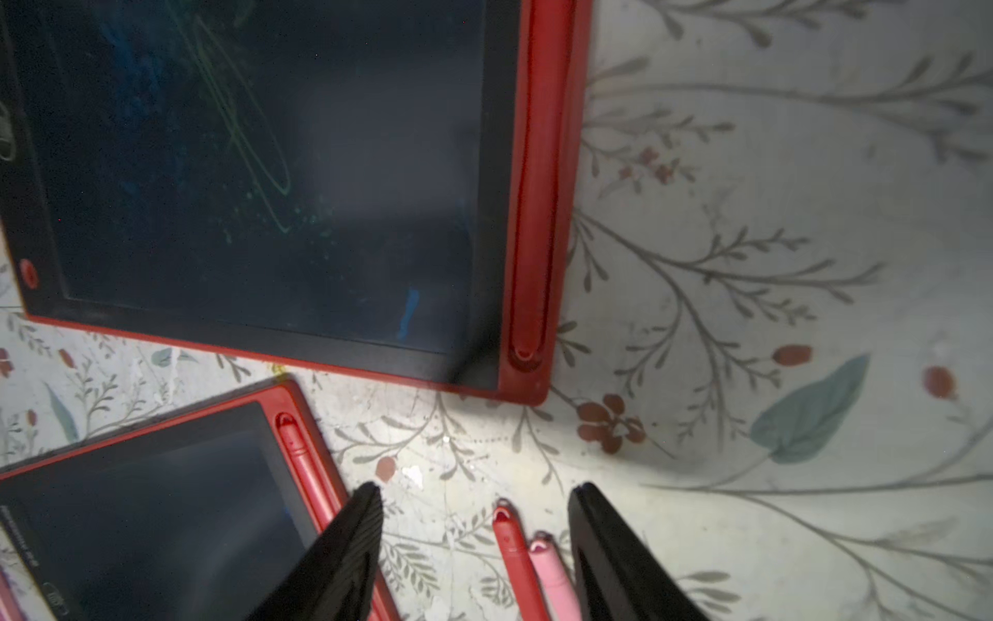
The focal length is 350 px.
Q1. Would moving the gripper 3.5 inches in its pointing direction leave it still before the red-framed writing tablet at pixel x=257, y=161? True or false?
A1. False

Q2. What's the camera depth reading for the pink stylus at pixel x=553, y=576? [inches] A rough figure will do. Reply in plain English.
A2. Somewhere near 5 inches.

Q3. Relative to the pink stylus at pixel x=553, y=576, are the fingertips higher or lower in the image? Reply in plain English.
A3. In the image, the fingertips appear higher than the pink stylus at pixel x=553, y=576.

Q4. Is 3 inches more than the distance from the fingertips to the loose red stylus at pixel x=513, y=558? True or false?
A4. True

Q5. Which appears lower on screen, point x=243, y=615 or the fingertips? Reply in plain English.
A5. In the image, point x=243, y=615 appears lower than the fingertips.

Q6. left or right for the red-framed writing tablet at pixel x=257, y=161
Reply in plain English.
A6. Going by the photo, left.

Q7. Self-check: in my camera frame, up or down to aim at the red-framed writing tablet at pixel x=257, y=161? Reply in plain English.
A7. Looks like up.

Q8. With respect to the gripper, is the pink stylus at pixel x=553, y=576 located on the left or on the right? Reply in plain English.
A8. Easy: right.

